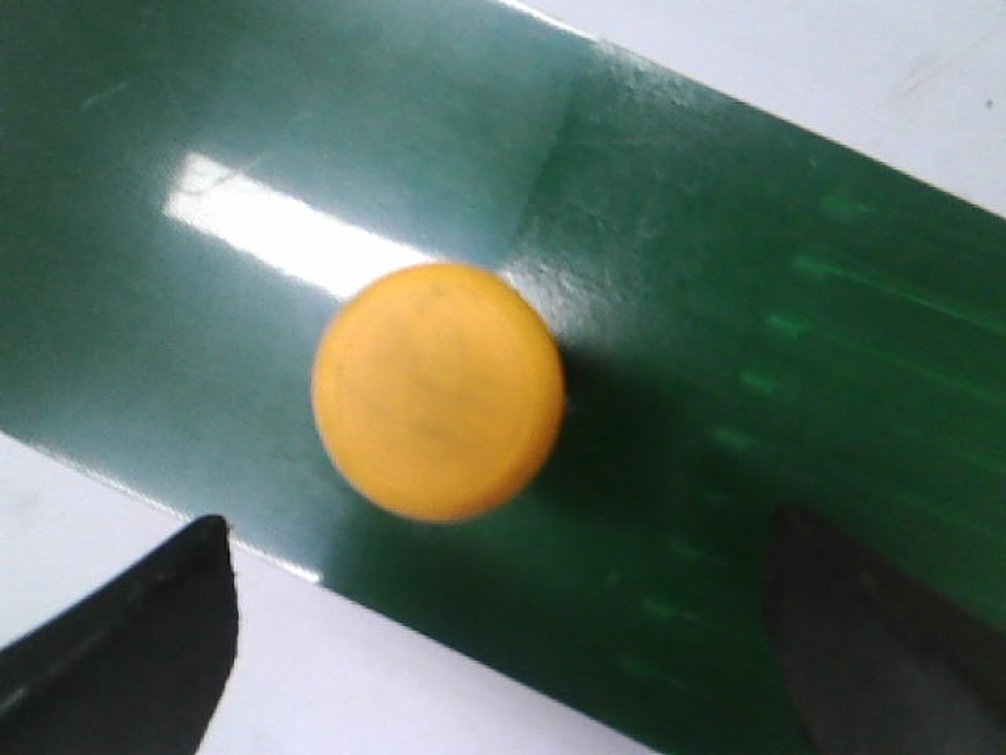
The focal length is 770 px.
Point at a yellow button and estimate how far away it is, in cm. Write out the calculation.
Position in the image: (437, 394)
Edges: (349, 481), (527, 303)
Span in the image = √((527 - 349)² + (481 - 303)²) = 252 px
Real span ≈ 3.9 cm
Depth = focal length × real span / span in the image = 770 × 3.9 / 252 = 11.9 cm
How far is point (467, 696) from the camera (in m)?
0.256
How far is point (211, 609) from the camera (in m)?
0.103
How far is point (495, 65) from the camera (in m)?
0.188
